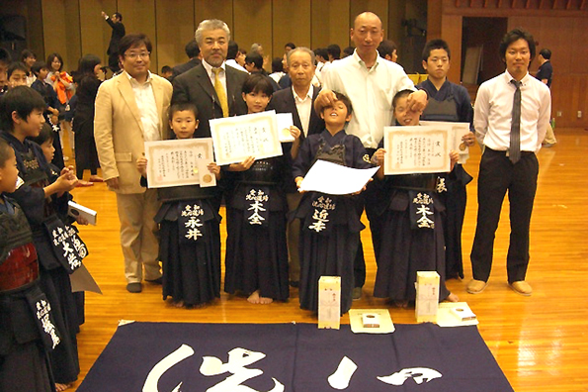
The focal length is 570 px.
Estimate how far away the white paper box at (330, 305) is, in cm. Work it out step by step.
Edges: (329, 276), (328, 328)
Actual size ≈ 30.7 cm
Size in the image = √((329 − 328)² + (328 − 276)²) = 52 px
Depth = focal length × actual size ÷ size in the image = 570 × 30.7 ÷ 52 = 336.5 cm
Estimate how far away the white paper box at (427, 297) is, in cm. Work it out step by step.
Edges: (427, 271), (427, 322)
Actual size ≈ 30.4 cm
Size in the image = 322 − 271 = 51 px
Depth = focal length × actual size ÷ size in the image = 570 × 30.4 ÷ 51 = 339.8 cm
